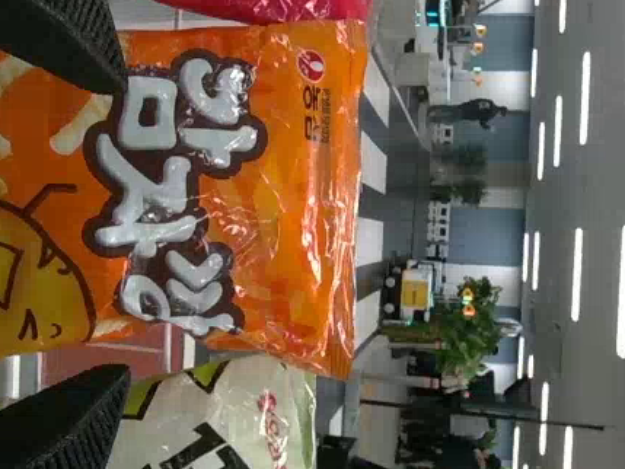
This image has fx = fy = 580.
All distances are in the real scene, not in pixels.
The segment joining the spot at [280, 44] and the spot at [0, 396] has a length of 25 centimetres.
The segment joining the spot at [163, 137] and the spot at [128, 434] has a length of 13 centimetres.
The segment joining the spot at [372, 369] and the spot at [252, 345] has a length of 589 centimetres.
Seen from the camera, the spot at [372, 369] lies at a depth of 596 centimetres.
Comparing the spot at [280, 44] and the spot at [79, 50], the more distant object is the spot at [280, 44].
